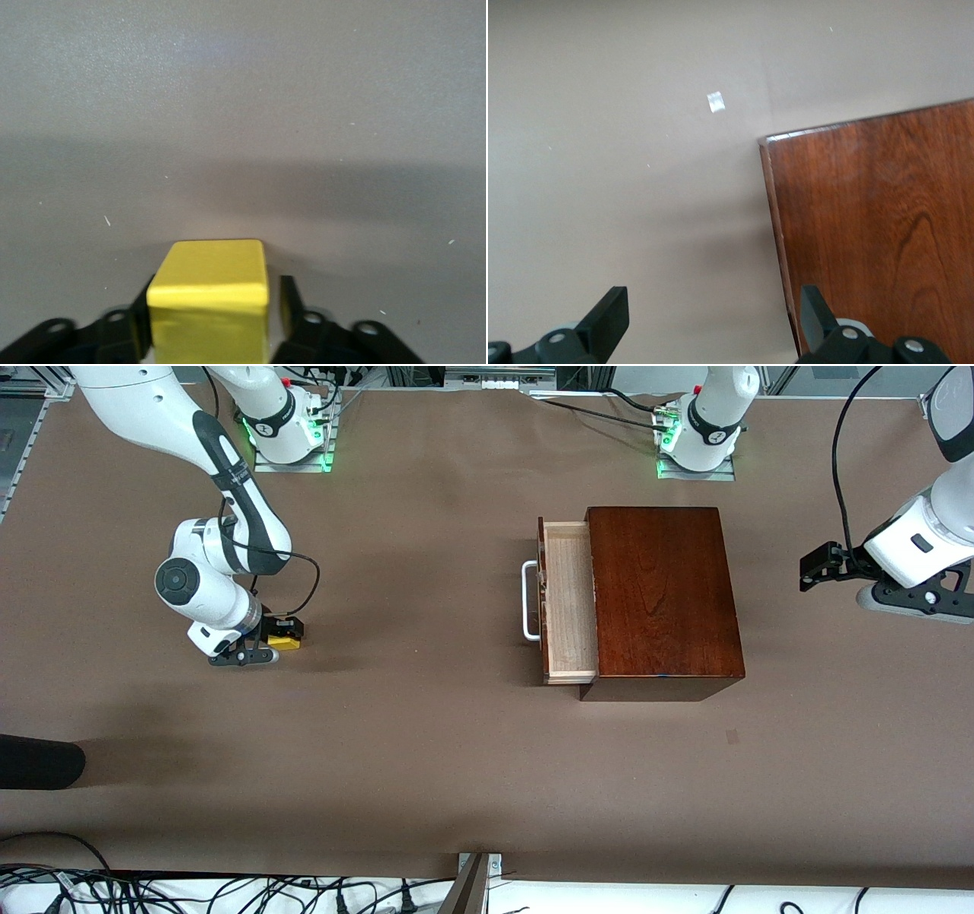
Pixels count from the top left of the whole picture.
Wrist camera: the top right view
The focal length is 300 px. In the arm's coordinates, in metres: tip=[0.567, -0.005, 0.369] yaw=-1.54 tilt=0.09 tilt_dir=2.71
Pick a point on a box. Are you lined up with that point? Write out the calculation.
Box: at (876, 226)
Going straight down, the gripper lands at: (735, 184)
Offset right in the picture ≈ 0.163 m
Offset up in the picture ≈ -0.015 m
Picture right, in the arm's axes = (cos(yaw), sin(yaw)) = (cos(-1.54), sin(-1.54)) = (0.031, -1.000)
Picture up, in the arm's axes = (-sin(yaw), cos(yaw)) = (1.000, 0.031)
Move = offset right × picture right + offset up × picture up = 0.163 × (0.031, -1.000) + (-0.015) × (1.000, 0.031) = (-0.010, -0.163) m
New position = tip + move = (0.567, -0.005) + (-0.010, -0.163) = (0.557, -0.168) m
Distance to move = √((-0.010)² + (-0.163)²) = 0.163 m
Lined up (within 0.02 m)? 0.163 ≥ 0.02, so no
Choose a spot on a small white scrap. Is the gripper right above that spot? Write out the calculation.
Small white scrap: at (716, 102)
Going straight down, the gripper lands at: (735, 184)
Offset right in the picture ≈ -0.030 m
Offset up in the picture ≈ 0.147 m
Picture right, in the arm's axes = (cos(yaw), sin(yaw)) = (cos(-1.54), sin(-1.54)) = (0.031, -1.000)
Picture up, in the arm's axes = (-sin(yaw), cos(yaw)) = (1.000, 0.031)
Move = offset right × picture right + offset up × picture up = -0.030 × (0.031, -1.000) + 0.147 × (1.000, 0.031) = (0.146, 0.035) m
New position = tip + move = (0.567, -0.005) + (0.146, 0.035) = (0.713, 0.030) m
Distance to move = √(0.146² + 0.035²) = 0.150 m
Lined up (within 0.02 m)? 0.150 ≥ 0.02, so no
